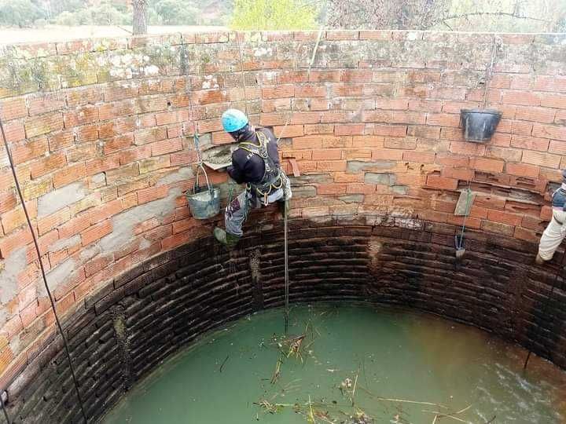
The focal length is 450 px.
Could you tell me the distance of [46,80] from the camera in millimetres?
2822

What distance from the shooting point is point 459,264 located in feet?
15.2

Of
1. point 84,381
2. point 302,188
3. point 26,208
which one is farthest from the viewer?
point 302,188

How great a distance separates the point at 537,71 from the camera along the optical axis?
3666 millimetres

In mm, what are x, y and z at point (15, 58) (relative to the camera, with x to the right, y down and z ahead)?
(-1547, -888, 2617)

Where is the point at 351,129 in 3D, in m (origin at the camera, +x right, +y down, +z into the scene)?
(0.65, -0.77, 4.26)

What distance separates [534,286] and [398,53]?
2.53m

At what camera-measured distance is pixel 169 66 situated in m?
3.47

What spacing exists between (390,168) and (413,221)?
24.6 inches

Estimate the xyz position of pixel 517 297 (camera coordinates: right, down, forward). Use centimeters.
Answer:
(230, 84, 443)

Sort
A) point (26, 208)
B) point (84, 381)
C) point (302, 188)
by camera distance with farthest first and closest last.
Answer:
1. point (302, 188)
2. point (84, 381)
3. point (26, 208)

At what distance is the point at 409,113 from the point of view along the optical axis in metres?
4.13

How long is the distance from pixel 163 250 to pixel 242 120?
4.67 ft

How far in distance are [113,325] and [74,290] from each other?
1.79 feet

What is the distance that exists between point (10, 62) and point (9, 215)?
0.90m

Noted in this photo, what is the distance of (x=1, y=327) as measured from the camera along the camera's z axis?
9.16 feet

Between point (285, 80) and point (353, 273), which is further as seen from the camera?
point (353, 273)

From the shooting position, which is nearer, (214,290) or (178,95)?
(178,95)

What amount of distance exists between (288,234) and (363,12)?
3612 mm

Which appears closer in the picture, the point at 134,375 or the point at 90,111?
the point at 90,111

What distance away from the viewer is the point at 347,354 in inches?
174

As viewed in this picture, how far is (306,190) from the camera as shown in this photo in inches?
177

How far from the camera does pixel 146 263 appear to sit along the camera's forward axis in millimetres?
3930
